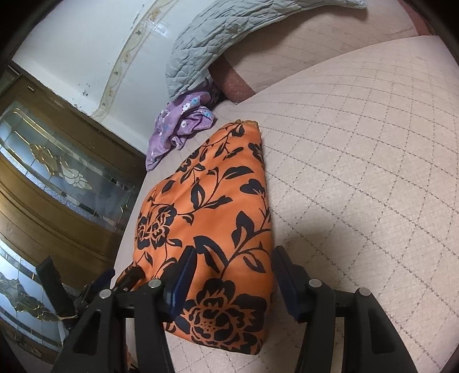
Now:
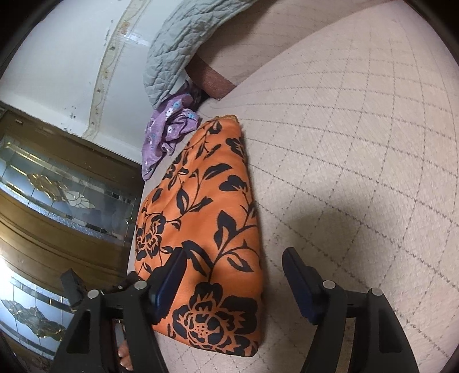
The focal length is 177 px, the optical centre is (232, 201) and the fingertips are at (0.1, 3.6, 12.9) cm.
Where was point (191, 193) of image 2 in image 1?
[208, 190]
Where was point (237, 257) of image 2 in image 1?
[253, 257]
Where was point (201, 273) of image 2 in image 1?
[214, 269]
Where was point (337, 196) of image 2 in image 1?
[348, 213]
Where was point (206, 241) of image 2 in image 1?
[223, 239]
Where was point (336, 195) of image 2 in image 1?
[348, 212]
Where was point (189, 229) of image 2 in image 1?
[203, 225]
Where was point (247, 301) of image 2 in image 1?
[258, 300]
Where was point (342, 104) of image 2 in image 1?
[361, 131]
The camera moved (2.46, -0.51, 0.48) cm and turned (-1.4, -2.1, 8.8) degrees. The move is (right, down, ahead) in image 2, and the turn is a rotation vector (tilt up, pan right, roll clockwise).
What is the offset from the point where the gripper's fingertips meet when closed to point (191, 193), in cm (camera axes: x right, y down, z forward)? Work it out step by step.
In image 1: (208, 190)
Lens distortion: small
With the camera's turn undone = (208, 190) rotated by (1.4, 2.1, -8.8) degrees = (213, 189)
Disparity in x = 213 - 191 = 22 px
Pixels from centre = 213 - 232 = -19 px
Depth = (focal length · move right - pixels from centre · move ahead) / disparity = (177 · 2.46 - (-19) · 0.48) / 22 = (435.42 - (-9.12)) / 22 = 444.54 / 22 = 20.2 cm
Right of the camera = (x - centre x) · depth / focal length = (191 - 232) · 20.2 / 177 = -4.7 cm
Down from the camera = (y - centre y) · depth / focal length = (193 - 201) · 20.2 / 177 = -0.9 cm
Offset = (right, down, depth) - fingertips = (-4.7, -0.9, 20.2) - (0.1, 3.6, 12.9) = (-4.8, -4.5, 7.3) cm
Between the fingers? no
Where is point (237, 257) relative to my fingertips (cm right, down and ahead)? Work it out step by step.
In image 1: (253, 257)
Lens distortion: small
With the camera's turn undone = (253, 257) rotated by (1.4, 2.1, -8.8) degrees = (267, 248)
Disparity in x = 267 - 237 = 30 px
Pixels from centre = 267 - 232 = 35 px
Depth = (focal length · move right - pixels from centre · move ahead) / disparity = (177 · 2.46 - 35 · 0.48) / 30 = (435.42 - 16.8) / 30 = 418.62 / 30 = 14.0 cm
Right of the camera ≈ 0.5 cm
Down from the camera ≈ 4.6 cm
Offset = (right, down, depth) - fingertips = (0.5, 4.6, 14.0) - (0.1, 3.6, 12.9) = (0.4, 1.0, 1.1) cm
Between the fingers? maybe
